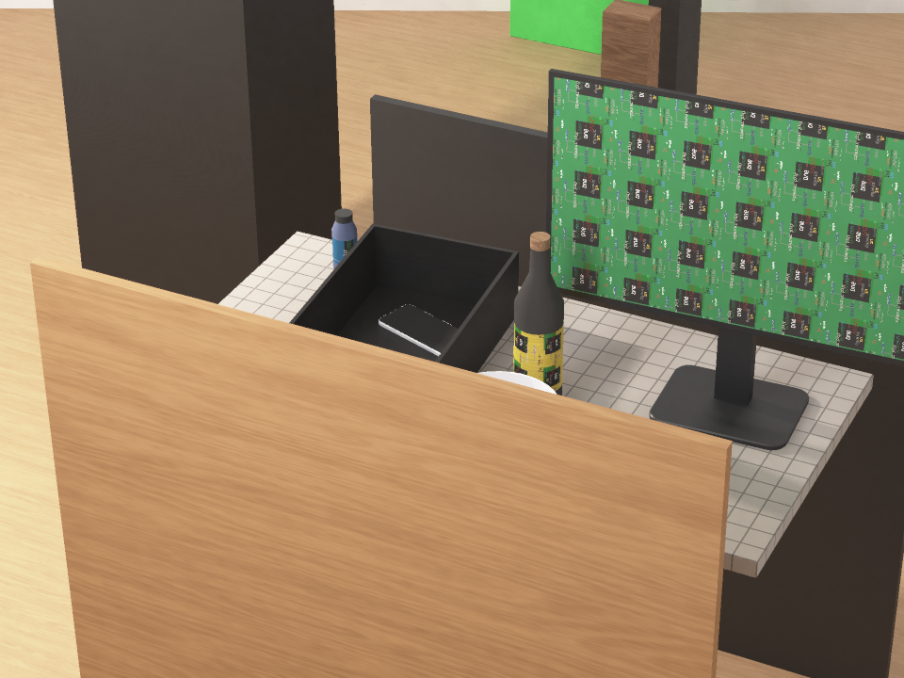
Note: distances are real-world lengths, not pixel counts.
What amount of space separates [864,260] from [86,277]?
112.9cm

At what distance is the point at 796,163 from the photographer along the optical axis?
11.068 feet

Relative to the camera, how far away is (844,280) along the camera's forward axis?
3.441 m

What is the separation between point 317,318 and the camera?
12.252 ft

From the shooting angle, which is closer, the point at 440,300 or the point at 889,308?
the point at 889,308

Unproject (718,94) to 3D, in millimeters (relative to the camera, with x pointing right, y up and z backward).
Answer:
(752, 689, -6588)

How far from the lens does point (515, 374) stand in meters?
3.599

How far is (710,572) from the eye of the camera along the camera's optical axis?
122.14 inches

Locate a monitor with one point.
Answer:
[728,235]

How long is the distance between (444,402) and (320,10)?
196.3 centimetres

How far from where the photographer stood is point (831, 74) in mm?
6688

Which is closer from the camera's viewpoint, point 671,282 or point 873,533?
point 671,282

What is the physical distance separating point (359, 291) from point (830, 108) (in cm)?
294.3

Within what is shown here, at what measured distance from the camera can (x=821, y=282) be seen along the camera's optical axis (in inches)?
136.13

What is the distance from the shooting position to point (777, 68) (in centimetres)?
672.6

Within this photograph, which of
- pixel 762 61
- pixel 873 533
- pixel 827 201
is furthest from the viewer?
pixel 762 61

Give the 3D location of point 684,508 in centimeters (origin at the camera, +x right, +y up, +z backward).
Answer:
(30.5, -22.2, -306.8)

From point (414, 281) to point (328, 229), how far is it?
1.331m
